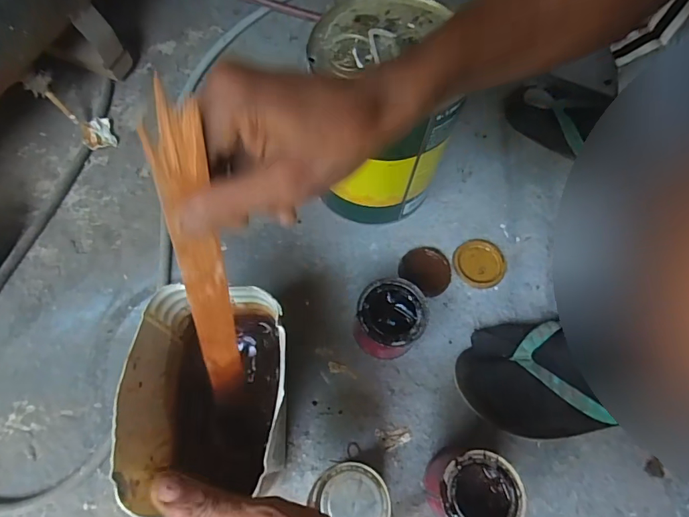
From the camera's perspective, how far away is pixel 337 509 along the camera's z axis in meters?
0.369

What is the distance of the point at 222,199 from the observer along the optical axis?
0.218m

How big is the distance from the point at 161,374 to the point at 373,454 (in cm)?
23.6

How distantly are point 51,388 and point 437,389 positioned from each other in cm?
43.4

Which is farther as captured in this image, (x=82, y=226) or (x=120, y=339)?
(x=82, y=226)

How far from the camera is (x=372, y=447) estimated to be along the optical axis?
1.545ft

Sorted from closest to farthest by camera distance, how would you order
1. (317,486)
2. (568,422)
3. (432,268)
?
(317,486) → (568,422) → (432,268)

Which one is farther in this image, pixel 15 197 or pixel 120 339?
pixel 15 197

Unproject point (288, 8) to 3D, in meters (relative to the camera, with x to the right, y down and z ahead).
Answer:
(-0.092, -0.404, 0.706)

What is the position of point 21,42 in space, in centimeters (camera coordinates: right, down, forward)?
(-36.4, -24.4, 47.6)

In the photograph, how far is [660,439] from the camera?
0.474m

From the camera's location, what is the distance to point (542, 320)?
535mm

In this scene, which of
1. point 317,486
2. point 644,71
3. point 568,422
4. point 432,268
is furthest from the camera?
point 432,268

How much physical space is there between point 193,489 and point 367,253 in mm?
371

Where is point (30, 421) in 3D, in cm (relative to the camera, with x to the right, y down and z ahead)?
(-34.4, 17.9, 46.3)

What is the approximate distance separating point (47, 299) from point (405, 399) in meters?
0.440

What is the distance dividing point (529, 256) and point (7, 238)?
664mm

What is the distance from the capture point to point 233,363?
0.352 metres

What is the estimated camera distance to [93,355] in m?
0.494

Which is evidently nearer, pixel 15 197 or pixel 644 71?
pixel 644 71

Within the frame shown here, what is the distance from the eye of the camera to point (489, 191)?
0.603m

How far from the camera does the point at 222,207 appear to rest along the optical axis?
0.723ft

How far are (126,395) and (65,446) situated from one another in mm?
211
